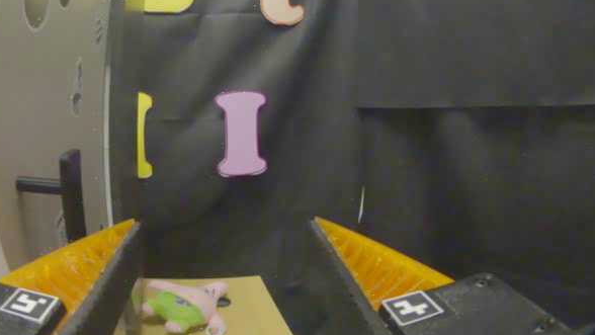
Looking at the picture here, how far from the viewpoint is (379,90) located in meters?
1.018

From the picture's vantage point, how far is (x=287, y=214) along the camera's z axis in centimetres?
119.3

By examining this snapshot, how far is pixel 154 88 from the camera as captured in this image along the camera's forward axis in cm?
94.3

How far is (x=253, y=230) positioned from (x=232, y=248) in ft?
0.364

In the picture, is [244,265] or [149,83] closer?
[149,83]

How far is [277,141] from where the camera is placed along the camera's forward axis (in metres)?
1.126

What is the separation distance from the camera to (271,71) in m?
1.056

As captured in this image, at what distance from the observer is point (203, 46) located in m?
0.962

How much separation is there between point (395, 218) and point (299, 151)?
0.421m

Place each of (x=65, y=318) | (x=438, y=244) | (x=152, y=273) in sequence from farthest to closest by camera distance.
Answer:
(x=152, y=273)
(x=438, y=244)
(x=65, y=318)

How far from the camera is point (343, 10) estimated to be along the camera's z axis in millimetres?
1085

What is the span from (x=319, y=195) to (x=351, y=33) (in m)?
0.676

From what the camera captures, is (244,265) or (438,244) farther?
(244,265)

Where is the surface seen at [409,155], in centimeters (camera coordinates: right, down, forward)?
(34.0, -2.9, 97.1)

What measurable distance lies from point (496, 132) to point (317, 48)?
2.300 feet

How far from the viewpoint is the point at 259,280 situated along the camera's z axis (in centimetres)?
96.7

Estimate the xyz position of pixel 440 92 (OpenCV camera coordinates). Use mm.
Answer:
(385, -201, 799)
